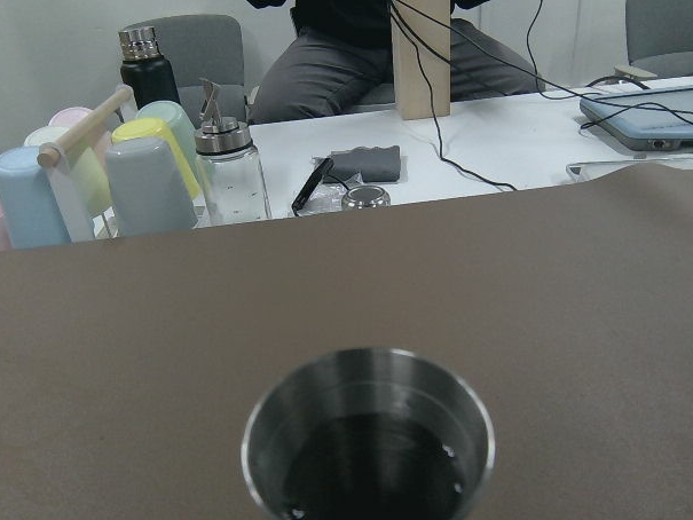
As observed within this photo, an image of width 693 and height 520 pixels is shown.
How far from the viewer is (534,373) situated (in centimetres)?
27.1

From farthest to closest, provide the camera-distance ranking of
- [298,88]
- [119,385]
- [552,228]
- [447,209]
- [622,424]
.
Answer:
[298,88], [447,209], [552,228], [119,385], [622,424]

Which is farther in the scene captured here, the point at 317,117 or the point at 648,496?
the point at 317,117

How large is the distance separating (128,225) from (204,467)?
1.009 ft

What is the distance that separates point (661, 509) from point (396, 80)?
3.045 feet

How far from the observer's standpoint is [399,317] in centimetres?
32.1

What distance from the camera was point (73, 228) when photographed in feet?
1.565

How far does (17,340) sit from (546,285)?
0.336 metres

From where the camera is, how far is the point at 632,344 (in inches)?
11.11

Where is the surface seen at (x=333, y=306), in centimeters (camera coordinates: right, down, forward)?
(-0.8, 2.9, 33.8)

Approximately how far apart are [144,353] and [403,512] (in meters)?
0.231

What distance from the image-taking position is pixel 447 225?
1.374ft

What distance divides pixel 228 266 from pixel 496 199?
0.227 meters

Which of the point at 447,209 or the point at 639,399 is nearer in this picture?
the point at 639,399

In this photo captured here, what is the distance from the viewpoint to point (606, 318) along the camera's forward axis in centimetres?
30.2

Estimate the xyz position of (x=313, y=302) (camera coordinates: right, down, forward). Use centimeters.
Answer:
(-2.1, 2.8, 34.4)

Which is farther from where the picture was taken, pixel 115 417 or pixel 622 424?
pixel 115 417

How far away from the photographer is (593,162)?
70.7 centimetres

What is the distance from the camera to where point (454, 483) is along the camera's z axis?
11.2 centimetres

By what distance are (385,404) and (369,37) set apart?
1263mm

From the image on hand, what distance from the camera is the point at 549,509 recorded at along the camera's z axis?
206 millimetres

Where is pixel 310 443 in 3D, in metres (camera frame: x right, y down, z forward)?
(-0.008, 0.042, 0.121)

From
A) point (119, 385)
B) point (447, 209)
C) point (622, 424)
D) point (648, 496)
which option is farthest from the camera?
point (447, 209)
